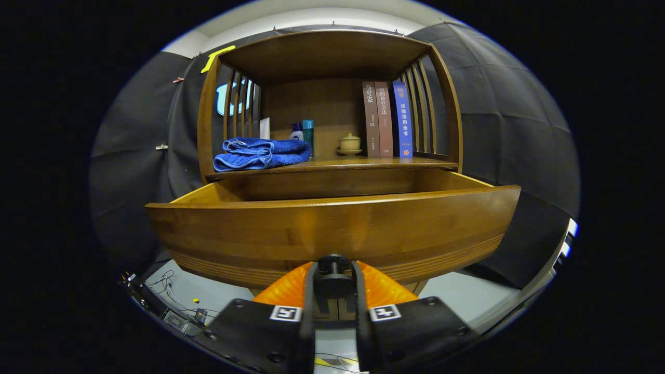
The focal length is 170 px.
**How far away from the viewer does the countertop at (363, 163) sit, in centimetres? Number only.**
28.1

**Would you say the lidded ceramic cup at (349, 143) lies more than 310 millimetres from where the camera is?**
Yes.

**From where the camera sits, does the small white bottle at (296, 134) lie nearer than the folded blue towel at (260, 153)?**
No.

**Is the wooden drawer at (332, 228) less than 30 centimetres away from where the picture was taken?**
Yes.

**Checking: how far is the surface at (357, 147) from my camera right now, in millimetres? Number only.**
519

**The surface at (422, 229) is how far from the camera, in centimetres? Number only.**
13.8

